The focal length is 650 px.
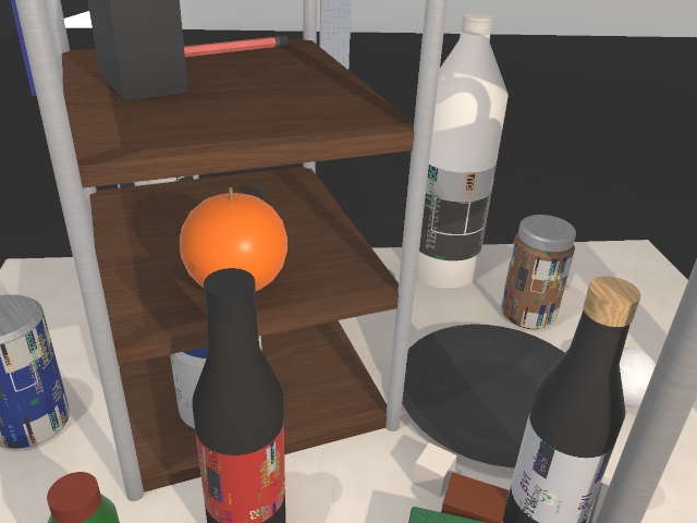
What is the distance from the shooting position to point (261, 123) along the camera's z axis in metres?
0.446

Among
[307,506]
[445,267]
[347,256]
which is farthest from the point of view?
[445,267]

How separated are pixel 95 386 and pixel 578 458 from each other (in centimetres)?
44.7

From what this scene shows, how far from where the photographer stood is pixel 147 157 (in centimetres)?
39.1

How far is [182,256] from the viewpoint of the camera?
1.596ft

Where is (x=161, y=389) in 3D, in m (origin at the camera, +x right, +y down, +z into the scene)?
(-0.175, 0.120, 0.613)

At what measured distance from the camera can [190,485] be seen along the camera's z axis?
21.24 inches

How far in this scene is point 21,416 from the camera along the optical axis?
543 mm

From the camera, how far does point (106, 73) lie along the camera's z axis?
1.643 feet

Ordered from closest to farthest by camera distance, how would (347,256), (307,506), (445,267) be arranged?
(307,506), (347,256), (445,267)

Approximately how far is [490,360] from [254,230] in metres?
0.328

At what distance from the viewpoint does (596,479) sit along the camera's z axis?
17.66 inches

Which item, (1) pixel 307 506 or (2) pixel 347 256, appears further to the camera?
(2) pixel 347 256

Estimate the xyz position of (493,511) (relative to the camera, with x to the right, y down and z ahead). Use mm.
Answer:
(111, 190, 492)

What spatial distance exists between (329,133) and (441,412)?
305 mm

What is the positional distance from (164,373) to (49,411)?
10.8 cm

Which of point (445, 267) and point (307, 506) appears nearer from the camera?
point (307, 506)

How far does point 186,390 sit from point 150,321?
92 millimetres

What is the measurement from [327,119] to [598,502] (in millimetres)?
374

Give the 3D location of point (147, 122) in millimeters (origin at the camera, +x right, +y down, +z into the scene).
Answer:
(-135, -94, 439)

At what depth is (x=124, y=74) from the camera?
46.3cm

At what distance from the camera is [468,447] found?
1.856 feet

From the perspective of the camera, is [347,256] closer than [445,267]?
Yes
